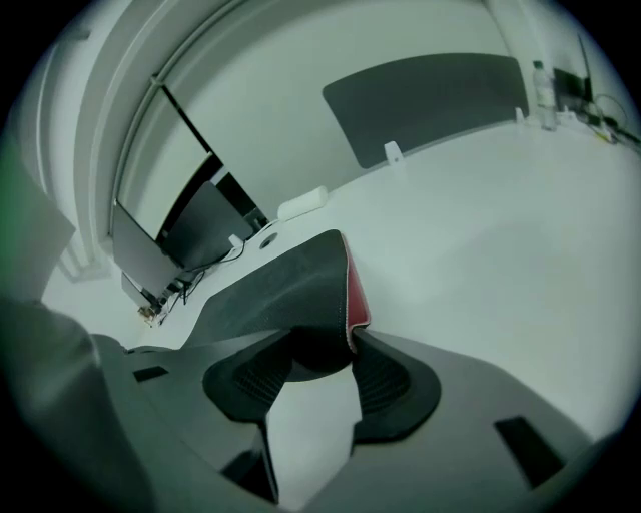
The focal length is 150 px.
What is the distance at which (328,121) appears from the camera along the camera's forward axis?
19.33 inches

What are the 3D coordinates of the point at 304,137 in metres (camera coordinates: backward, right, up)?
(-0.534, -0.074, 0.487)

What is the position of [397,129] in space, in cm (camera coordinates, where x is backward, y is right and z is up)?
(-30.2, 19.3, 32.5)

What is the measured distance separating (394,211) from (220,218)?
53.7 centimetres

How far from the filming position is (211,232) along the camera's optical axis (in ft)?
1.652

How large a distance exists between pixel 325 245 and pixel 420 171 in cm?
26.2

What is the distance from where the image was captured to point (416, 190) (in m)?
0.222

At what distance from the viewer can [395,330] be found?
0.109 m

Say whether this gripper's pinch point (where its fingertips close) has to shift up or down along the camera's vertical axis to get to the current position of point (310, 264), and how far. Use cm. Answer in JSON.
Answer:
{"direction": "up", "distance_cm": 4.3}

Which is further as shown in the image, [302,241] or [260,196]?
[260,196]

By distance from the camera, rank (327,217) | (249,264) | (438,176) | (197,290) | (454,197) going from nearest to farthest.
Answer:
(454,197) → (438,176) → (327,217) → (249,264) → (197,290)

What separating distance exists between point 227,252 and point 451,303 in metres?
0.692

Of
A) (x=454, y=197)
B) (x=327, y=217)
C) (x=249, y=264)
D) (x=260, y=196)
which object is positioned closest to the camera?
(x=454, y=197)

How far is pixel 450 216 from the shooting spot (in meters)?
0.151

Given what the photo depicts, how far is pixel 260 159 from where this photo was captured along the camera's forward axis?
1.927ft

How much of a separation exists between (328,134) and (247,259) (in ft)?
1.872

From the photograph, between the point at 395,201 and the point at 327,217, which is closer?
the point at 395,201

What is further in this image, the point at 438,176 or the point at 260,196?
the point at 260,196

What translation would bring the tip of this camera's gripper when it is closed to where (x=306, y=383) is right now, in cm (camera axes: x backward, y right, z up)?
(-0.4, -0.7, -6.2)

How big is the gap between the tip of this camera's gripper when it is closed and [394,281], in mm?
89

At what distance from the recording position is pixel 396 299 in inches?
5.02

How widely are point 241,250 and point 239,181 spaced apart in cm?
39.8

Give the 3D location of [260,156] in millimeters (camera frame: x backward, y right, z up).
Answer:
(-578, -276, 439)

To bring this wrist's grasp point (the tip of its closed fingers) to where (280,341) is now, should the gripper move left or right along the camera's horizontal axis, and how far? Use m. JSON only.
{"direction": "left", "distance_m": 0.018}

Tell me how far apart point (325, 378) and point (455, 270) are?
15.0 centimetres

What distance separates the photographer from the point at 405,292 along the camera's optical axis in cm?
12.7

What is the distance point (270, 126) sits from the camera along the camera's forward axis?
49.9cm
